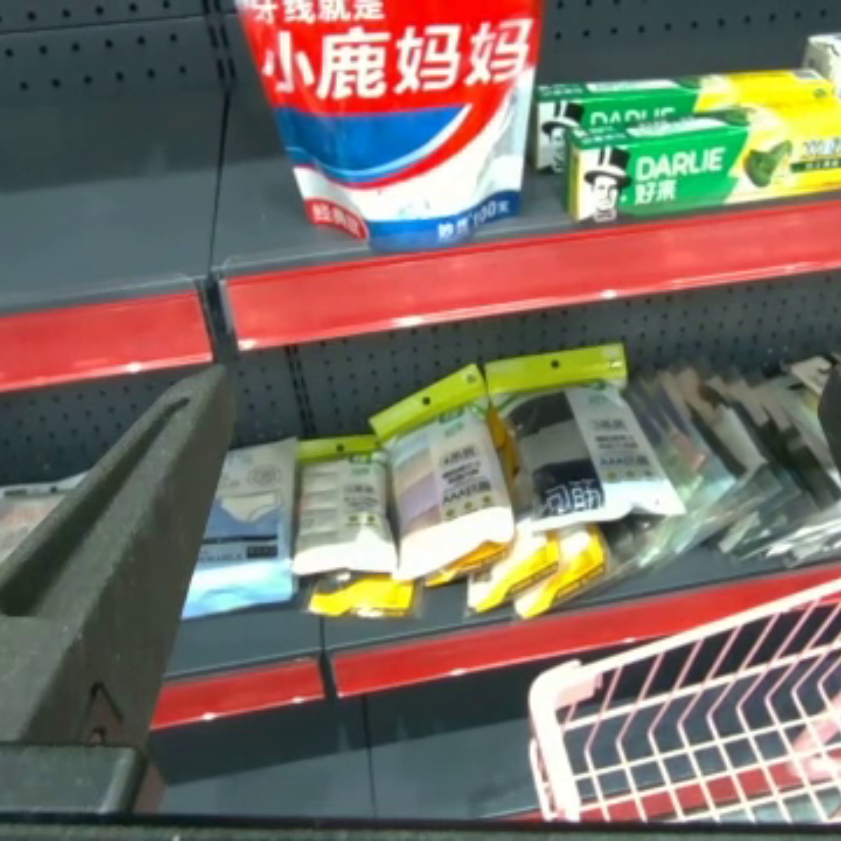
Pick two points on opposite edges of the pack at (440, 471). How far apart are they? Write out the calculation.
Actual span ≈ 11.7 cm
Endpoints: (391, 483), (496, 459)
Span in the image = √((496 - 391)² + (483 - 459)²) = 108 px
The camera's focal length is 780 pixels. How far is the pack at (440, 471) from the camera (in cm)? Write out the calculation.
Distance = focal length · actual span / span in the image = 780 · 11.7 / 108 = 84.5 cm
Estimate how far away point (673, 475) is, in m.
0.826
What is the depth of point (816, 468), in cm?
84.6
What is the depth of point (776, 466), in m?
0.838
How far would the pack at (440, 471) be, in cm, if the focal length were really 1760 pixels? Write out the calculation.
Distance = focal length · actual span / span in the image = 1760 · 11.7 / 108 = 190.7 cm
